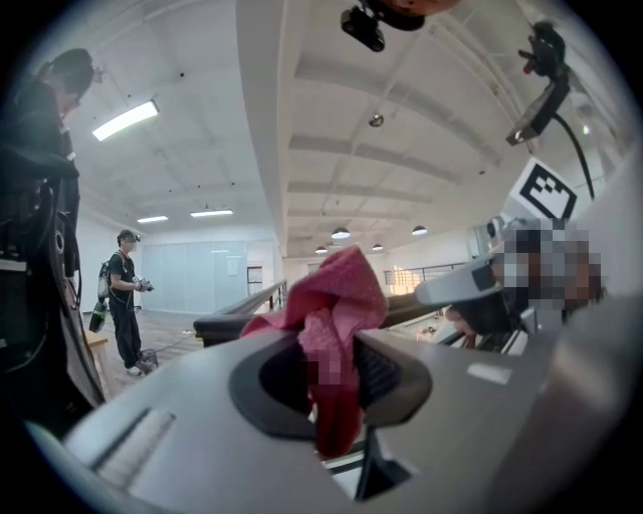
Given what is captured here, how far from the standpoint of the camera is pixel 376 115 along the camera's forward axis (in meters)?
1.321

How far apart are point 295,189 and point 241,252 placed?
8.113ft

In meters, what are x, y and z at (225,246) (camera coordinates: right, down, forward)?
(-2.937, -0.045, 4.122)

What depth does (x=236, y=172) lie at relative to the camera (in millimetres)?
2995

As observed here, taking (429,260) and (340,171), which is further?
(429,260)

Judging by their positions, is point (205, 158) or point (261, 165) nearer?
point (261, 165)

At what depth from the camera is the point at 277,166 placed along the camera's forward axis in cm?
122.6

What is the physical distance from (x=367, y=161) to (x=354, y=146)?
567 millimetres

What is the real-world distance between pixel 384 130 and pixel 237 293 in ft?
17.617

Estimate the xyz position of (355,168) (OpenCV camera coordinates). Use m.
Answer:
(0.788, -1.894, 3.267)

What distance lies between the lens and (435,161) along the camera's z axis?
2.883 meters

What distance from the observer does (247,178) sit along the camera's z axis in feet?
10.709

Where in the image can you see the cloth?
(337, 342)

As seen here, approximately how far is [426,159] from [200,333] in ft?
14.750

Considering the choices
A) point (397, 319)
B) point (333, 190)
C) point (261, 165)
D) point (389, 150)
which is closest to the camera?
point (397, 319)

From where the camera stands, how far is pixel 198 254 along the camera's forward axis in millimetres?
3812

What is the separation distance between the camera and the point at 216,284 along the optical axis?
379.5 centimetres

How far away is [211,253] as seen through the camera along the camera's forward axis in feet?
12.959
